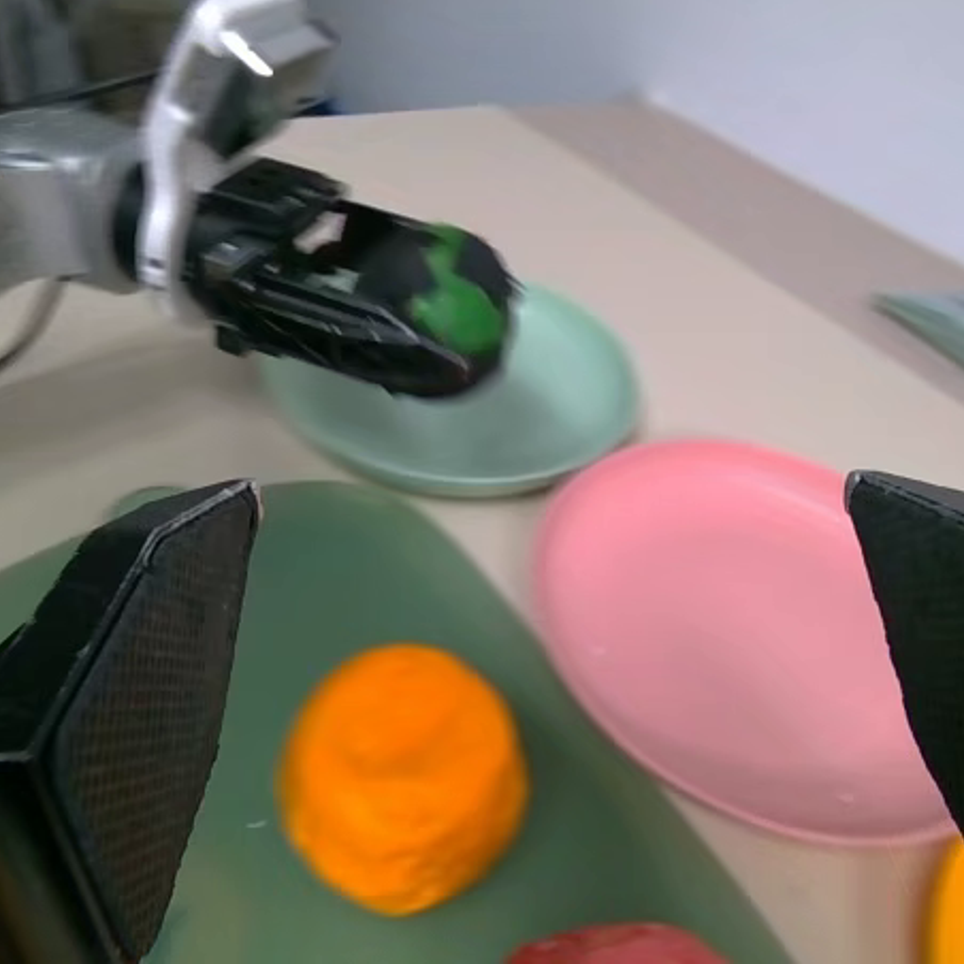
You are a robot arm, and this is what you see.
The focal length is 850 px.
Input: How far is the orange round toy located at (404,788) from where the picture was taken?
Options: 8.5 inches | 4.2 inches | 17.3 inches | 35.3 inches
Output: 8.5 inches
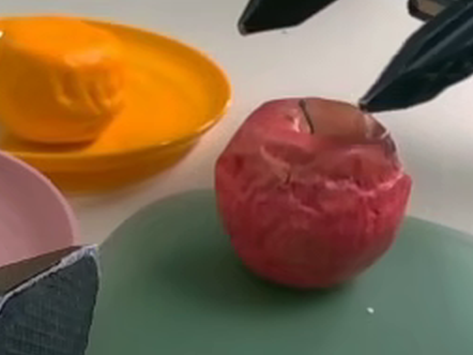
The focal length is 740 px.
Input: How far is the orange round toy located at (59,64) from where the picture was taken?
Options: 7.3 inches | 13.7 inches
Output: 13.7 inches
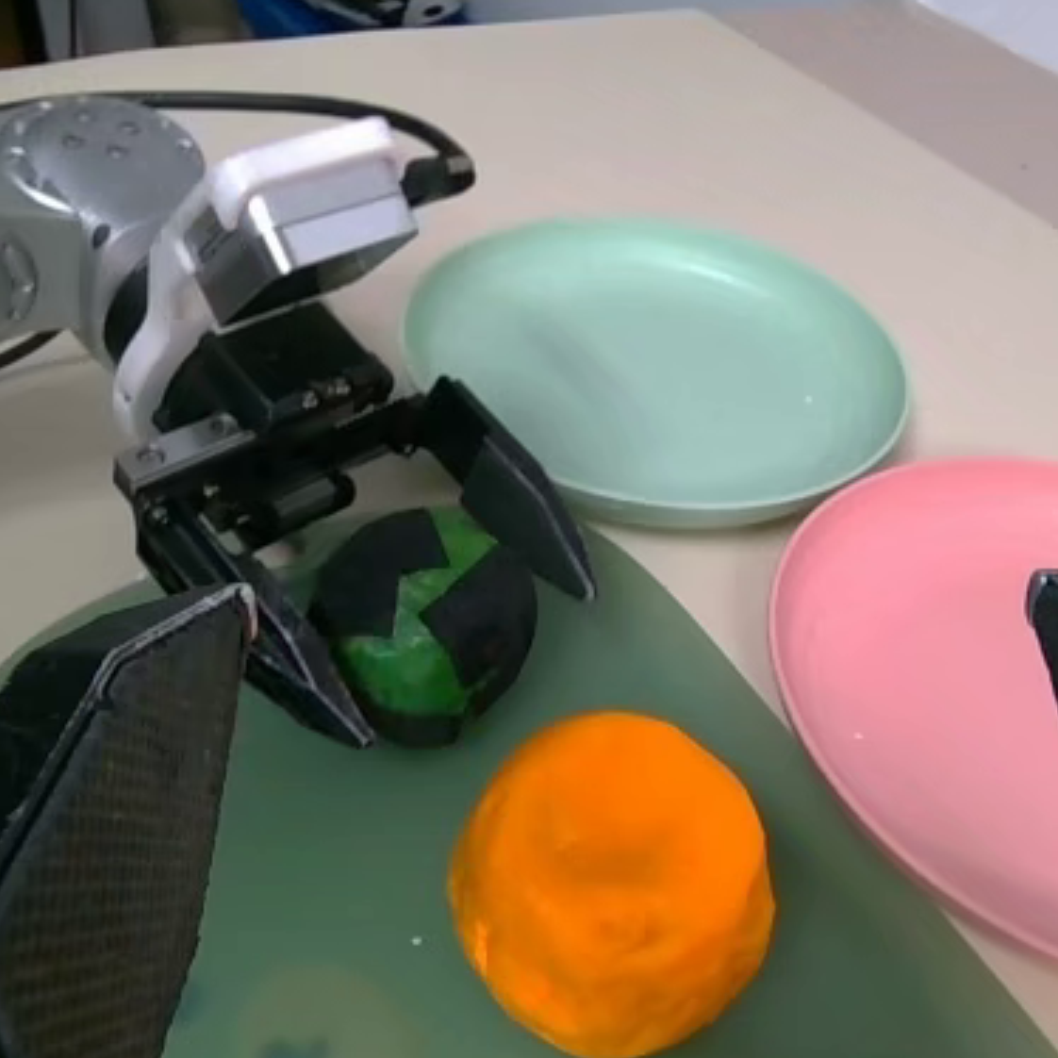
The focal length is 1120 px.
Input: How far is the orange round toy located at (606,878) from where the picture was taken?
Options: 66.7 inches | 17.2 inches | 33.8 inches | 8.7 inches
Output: 8.7 inches
